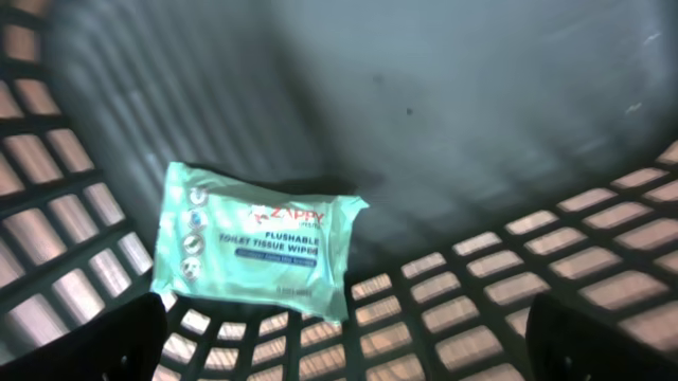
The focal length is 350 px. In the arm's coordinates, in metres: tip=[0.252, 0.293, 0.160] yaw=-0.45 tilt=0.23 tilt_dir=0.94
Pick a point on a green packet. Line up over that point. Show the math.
Green packet: at (252, 243)
Spot straight below the gripper: (331, 204)
Offset right in the image ≈ -0.047 m
Offset up in the image ≈ -0.025 m
Image right, in the arm's axes = (cos(yaw), sin(yaw)) = (cos(-0.45), sin(-0.45)) = (0.900, -0.435)
Image up, in the arm's axes = (-sin(yaw), cos(yaw)) = (0.435, 0.900)
Move = offset right · image right + offset up · image up = -0.047 · (0.900, -0.435) + (-0.025) · (0.435, 0.900) = (-0.053, -0.002) m
New position = tip + move = (0.252, 0.293) + (-0.053, -0.002) = (0.199, 0.291) m
Distance to move = √((-0.053)² + (-0.002)²) = 0.053 m
Already lined up (within 0.02 m)? 0.053 ≥ 0.02, so no
